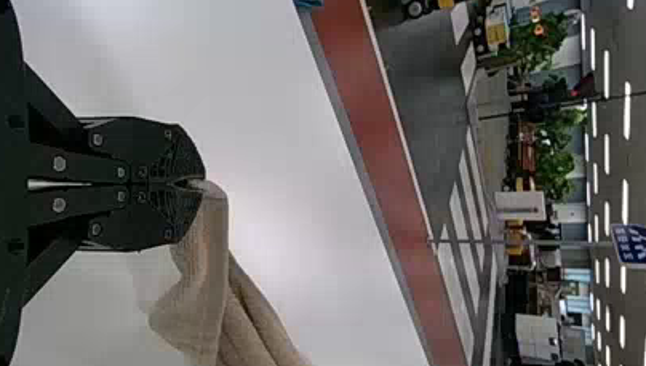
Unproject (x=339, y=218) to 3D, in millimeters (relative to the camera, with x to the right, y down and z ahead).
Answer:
(28, 60, 592)

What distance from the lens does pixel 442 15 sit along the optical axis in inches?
207.79

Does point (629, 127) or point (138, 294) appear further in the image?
point (629, 127)

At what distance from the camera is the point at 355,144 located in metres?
2.467

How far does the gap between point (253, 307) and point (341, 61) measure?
87.41 inches

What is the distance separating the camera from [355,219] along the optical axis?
639mm

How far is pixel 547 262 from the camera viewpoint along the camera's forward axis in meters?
8.762

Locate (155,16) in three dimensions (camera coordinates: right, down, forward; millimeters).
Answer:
(-161, -161, 330)

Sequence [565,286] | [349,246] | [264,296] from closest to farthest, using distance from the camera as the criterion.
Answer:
[264,296] < [349,246] < [565,286]

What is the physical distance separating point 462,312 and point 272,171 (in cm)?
505.6

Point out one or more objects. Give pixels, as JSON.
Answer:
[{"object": "towel", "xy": [207, 274]}]

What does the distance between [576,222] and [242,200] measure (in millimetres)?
11400

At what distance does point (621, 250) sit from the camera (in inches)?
108.63

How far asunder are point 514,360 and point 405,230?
6.211m

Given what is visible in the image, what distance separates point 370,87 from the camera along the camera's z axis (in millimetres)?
2771

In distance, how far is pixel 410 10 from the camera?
11.894ft

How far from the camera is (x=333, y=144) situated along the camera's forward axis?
595 mm

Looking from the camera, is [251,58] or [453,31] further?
[453,31]
